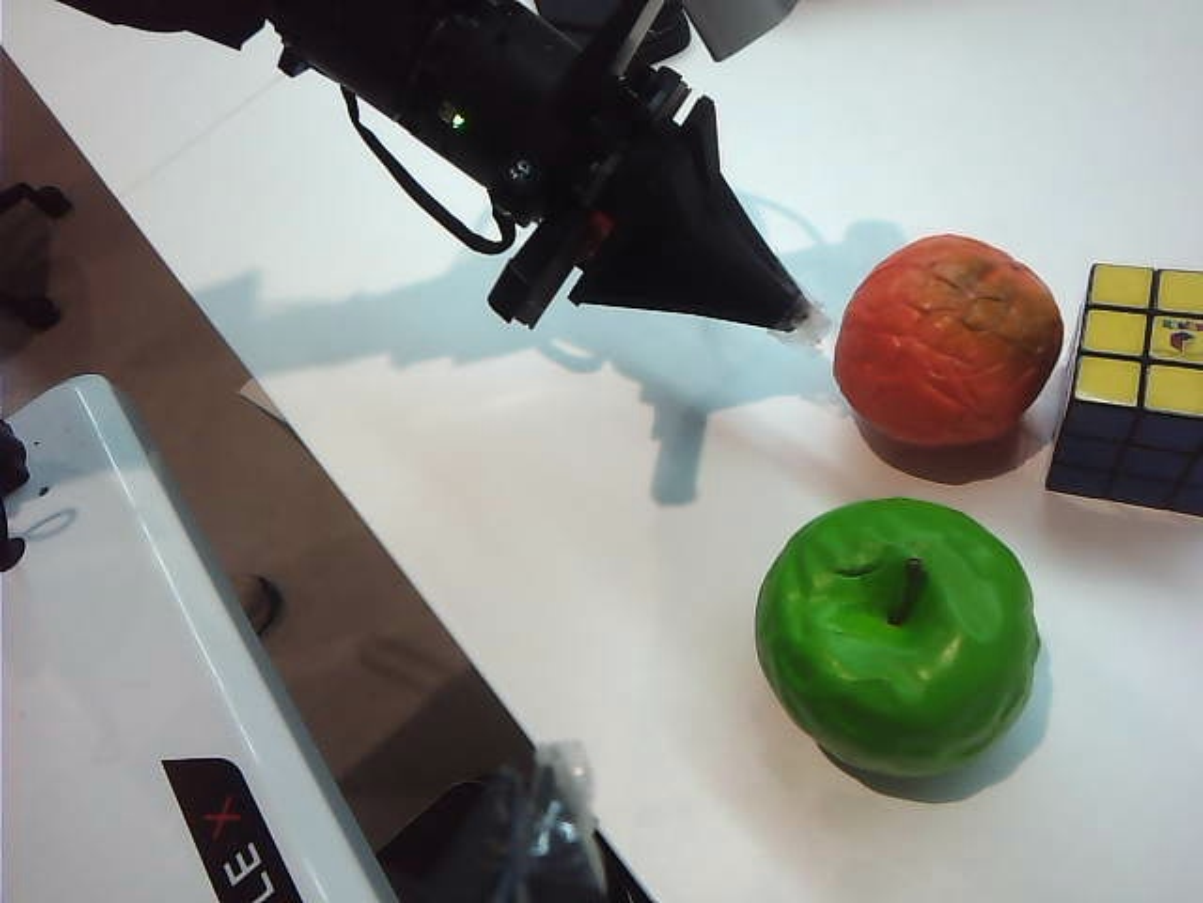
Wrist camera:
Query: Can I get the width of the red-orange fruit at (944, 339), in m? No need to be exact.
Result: Something like 0.07 m.
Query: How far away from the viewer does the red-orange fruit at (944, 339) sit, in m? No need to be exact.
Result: 0.27 m.
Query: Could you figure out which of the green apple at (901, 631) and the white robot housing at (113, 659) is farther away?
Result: The white robot housing is further.
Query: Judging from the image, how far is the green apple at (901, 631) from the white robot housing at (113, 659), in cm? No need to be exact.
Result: approx 35 cm
